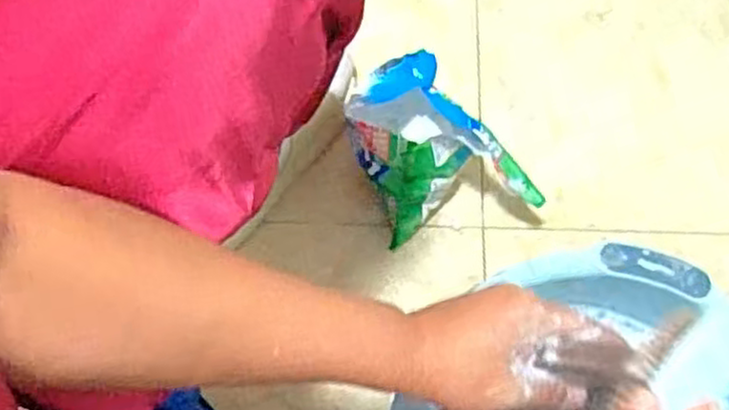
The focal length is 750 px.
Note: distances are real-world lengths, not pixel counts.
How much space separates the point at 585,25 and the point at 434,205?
0.305 m

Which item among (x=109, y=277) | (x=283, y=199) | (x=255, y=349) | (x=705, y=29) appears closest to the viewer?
(x=109, y=277)

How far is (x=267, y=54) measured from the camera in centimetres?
36.3

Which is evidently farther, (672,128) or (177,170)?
(672,128)

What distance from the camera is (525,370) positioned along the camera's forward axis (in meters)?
0.418

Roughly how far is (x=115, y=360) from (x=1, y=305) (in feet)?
0.175

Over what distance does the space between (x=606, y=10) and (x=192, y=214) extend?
0.681 meters

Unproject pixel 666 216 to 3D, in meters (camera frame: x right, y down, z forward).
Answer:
(0.333, 0.013, 0.829)

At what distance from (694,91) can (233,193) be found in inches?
26.10

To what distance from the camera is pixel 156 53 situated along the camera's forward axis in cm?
33.3

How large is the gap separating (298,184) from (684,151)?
0.438 meters

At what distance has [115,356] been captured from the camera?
0.326m

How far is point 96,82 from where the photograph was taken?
33.0 centimetres

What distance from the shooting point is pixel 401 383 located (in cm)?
39.9

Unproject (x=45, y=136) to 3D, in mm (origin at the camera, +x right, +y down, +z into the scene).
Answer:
(-139, -30, 327)

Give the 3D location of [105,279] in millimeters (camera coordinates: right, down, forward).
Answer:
(-110, 32, 318)

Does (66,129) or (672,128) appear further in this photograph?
(672,128)

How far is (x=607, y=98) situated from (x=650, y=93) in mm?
49

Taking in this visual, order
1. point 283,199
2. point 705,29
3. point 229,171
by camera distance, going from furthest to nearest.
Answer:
point 705,29 → point 283,199 → point 229,171

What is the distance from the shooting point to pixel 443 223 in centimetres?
81.5

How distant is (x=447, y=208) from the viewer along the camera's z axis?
2.667 feet

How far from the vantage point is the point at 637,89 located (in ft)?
2.880

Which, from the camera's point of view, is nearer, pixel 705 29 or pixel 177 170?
pixel 177 170
